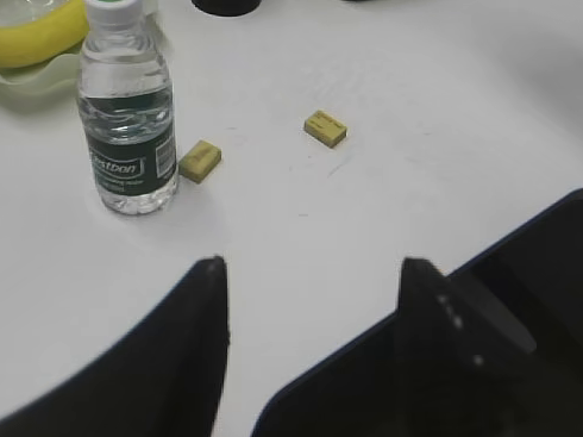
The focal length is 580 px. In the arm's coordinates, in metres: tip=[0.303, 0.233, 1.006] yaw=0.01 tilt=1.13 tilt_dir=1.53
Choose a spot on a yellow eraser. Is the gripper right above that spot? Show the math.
Yellow eraser: pixel (320, 125)
Spot straight below the gripper: below the image
Error right in the image ≈ 0.040 m
Error up in the image ≈ 0.294 m
Image right, in the arm's axes = (cos(yaw), sin(yaw)) = (cos(0.01), sin(0.01)) = (1.000, 0.010)
Image up, in the arm's axes = (-sin(yaw), cos(yaw)) = (-0.010, 1.000)
Move = error right · image right + error up · image up = 0.040 · (1.000, 0.010) + 0.294 · (-0.010, 1.000) = (0.037, 0.294) m
Goal = tip + move = (0.303, 0.233) + (0.037, 0.294) = (0.340, 0.527) m
Length of the move = √(0.037² + 0.294²) = 0.296 m
Lined up (within 0.02 m)? 0.296 ≥ 0.02, so no
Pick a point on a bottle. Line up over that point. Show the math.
Bottle: pixel (125, 86)
Spot straight below the gripper: below the image
Error right in the image ≈ -0.094 m
Error up in the image ≈ 0.205 m
Image right, in the arm's axes = (cos(yaw), sin(yaw)) = (cos(0.01), sin(0.01)) = (1.000, 0.010)
Image up, in the arm's axes = (-sin(yaw), cos(yaw)) = (-0.010, 1.000)
Move = error right · image right + error up · image up = -0.094 · (1.000, 0.010) + 0.205 · (-0.010, 1.000) = (-0.096, 0.204) m
Goal = tip + move = (0.303, 0.233) + (-0.096, 0.204) = (0.207, 0.437) m
Length of the move = √((-0.096)² + 0.204²) = 0.225 m
Already lined up (within 0.02 m)? 0.225 ≥ 0.02, so no
